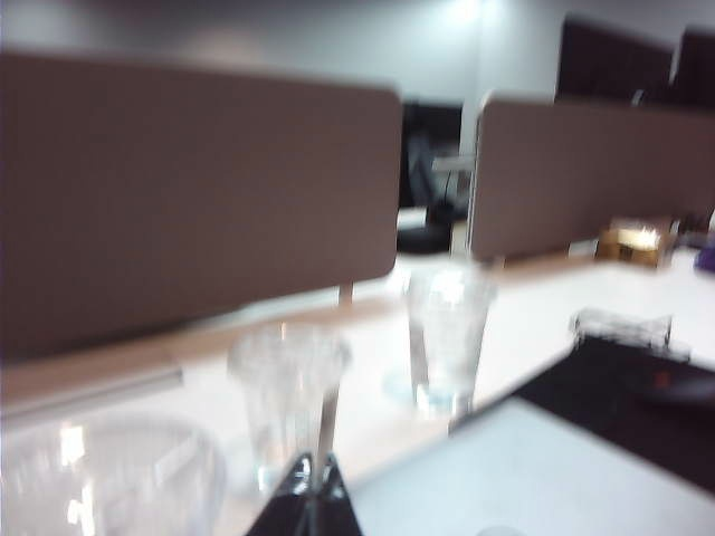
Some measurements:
Which of the two, the point at [99, 513] or the point at [645, 190], is further from the camera?
Options: the point at [645, 190] | the point at [99, 513]
-> the point at [645, 190]
Tell me the distance between the camera and the point at [223, 228].
Options: 0.70 m | 0.29 m | 0.45 m
-> 0.70 m
Not the pixel distance, the real one: how far is the point at [645, 190] from the point at [272, 56]?
Options: 1.65 m | 3.20 m
-> 3.20 m
